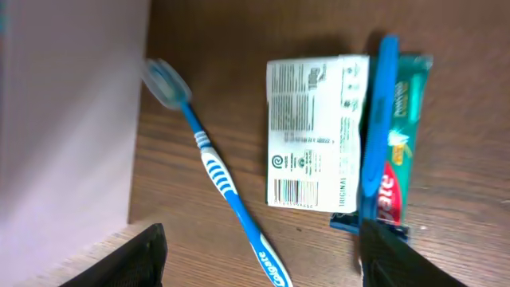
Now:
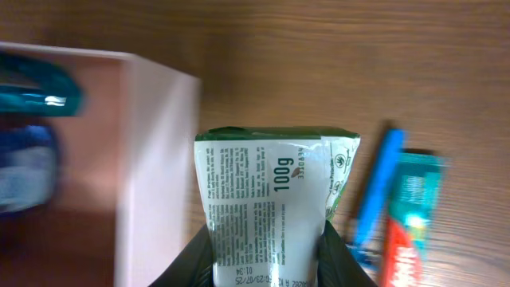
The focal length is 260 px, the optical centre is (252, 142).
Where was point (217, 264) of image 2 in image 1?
moved
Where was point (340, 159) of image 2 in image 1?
moved
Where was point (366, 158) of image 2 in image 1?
hidden
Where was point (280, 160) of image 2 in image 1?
moved
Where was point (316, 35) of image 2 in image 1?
out of view
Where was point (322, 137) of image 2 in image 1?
moved
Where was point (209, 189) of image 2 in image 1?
moved
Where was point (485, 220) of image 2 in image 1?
[495, 145]
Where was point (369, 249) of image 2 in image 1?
hidden
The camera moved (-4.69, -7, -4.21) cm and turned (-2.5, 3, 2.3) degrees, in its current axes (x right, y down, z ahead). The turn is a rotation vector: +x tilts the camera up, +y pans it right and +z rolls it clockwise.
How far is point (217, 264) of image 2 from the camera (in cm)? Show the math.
Same point in image 1: it moved, so can't triangulate
Depth by eye ≈ 7.9 cm
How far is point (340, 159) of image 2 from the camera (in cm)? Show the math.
Same point in image 1: it moved, so can't triangulate
Depth by eye ≈ 7.8 cm
